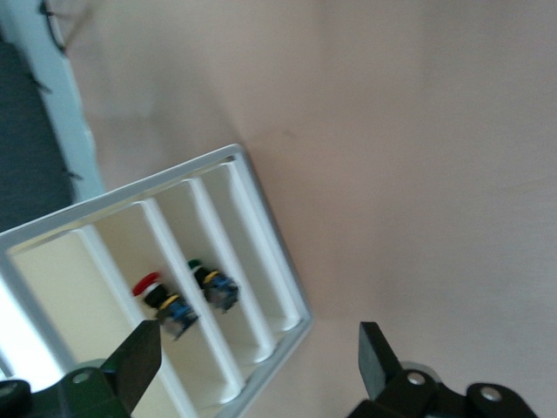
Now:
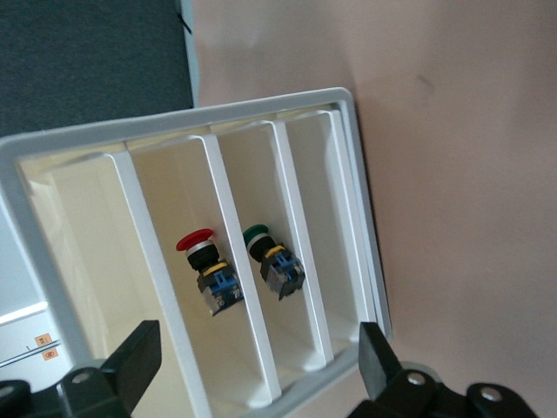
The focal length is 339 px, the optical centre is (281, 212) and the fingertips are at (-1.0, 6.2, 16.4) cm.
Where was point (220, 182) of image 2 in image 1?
[163, 232]
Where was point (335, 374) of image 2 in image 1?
[280, 358]
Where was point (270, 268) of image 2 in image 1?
[211, 290]
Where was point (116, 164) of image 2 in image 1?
[85, 235]
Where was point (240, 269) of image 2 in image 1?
[191, 295]
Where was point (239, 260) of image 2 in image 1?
[189, 288]
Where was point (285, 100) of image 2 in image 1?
[197, 161]
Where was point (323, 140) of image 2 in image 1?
[228, 184]
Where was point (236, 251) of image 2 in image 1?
[184, 282]
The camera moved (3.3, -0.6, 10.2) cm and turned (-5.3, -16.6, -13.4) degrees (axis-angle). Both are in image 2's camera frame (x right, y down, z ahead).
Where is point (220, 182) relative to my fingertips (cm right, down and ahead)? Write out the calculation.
Match in image 1: (163, 232)
Lens distortion: small
Without the rotation = (163, 232) rotated by (5.3, 16.6, 13.4) degrees = (267, 185)
Disparity in x = 267 − 220 = 47 px
Pixels from centre = 267 − 281 = -14 px
Depth = (focal length × move right − pixels from centre × move ahead) / disparity = (339 × 3.3 − (-14) × 10.2) / 47 = (1118.7 − (-142.8)) / 47 = 1261.5 / 47 = 26.8 cm
Right of the camera = (x − centre x) × depth / focal length = (220 − 281) × 26.8 / 339 = -4.8 cm
Down from the camera = (y − centre y) × depth / focal length = (182 − 212) × 26.8 / 339 = -2.4 cm
Offset = (right, down, depth) − fingertips = (-4.8, -2.4, 26.8) − (-1.0, 6.2, 16.4) = (-3.8, -8.6, 10.4) cm
Would the fingertips close on that exact spot? no
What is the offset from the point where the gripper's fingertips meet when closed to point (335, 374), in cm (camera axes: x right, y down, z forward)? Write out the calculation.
Match in image 1: (280, 358)
Lens distortion: small
Without the rotation = (280, 358) rotated by (5.3, 16.6, 13.4) degrees = (348, 333)
Disparity in y = 333 − 374 = -41 px
Pixels from centre = 333 − 212 = 121 px
Depth = (focal length × move down − pixels from centre × move ahead) / disparity = (339 × (-0.6) − 121 × 10.2) / (-41) = (-203.4 − 1234.2) / (-41) = -1437.6 / (-41) = 35.1 cm
Right of the camera ≈ 5.6 cm
Down from the camera ≈ 17.0 cm
Offset = (right, down, depth) − fingertips = (5.6, 17.0, 35.1) − (-1.0, 6.2, 16.4) = (6.6, 10.8, 18.7) cm
Would the fingertips close on that exact spot? no
